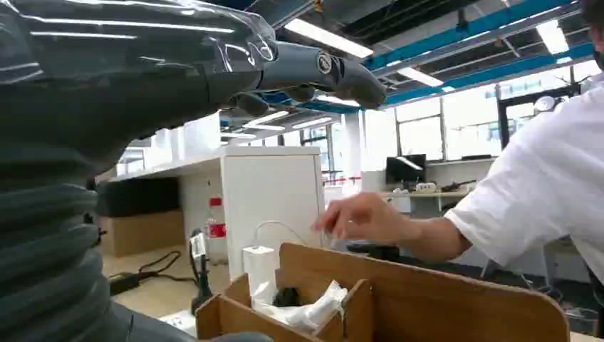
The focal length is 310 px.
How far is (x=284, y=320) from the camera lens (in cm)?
18.2

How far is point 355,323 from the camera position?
0.583ft

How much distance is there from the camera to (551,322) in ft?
0.392

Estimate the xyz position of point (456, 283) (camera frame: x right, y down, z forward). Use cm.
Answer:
(7.2, 5.4, 14.7)

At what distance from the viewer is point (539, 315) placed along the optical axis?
0.122 metres

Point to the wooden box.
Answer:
(398, 298)

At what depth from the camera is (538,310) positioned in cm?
12.2

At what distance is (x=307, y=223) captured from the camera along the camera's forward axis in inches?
21.67

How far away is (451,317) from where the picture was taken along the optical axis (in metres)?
0.151

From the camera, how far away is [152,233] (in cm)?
99.6

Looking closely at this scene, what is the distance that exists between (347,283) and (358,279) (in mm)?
11

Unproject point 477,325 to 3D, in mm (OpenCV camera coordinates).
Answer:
(80, 72, 141)
